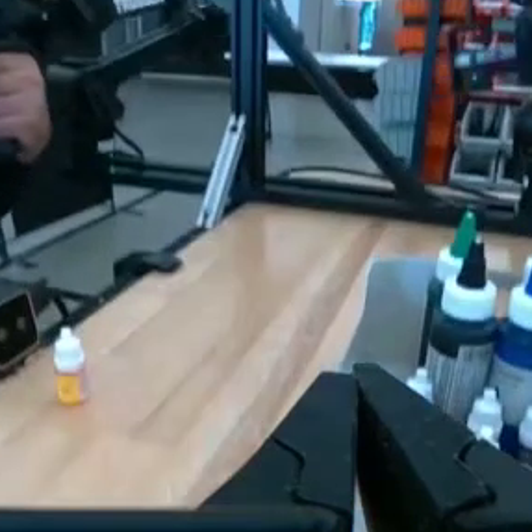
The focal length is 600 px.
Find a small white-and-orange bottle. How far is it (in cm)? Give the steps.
Pixel: (65, 351)
Opposite edges: (67, 328), (73, 404)
Span in the image = √((73 − 67)² + (404 − 328)²) = 76 px
Actual span ≈ 4.8 cm
Distance = focal length × actual span / span in the image = 600 × 4.8 / 76 = 37.9 cm
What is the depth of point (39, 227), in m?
2.842
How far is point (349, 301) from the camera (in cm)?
51.5
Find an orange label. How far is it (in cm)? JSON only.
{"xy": [71, 393], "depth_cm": 36.7}
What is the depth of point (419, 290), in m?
0.391
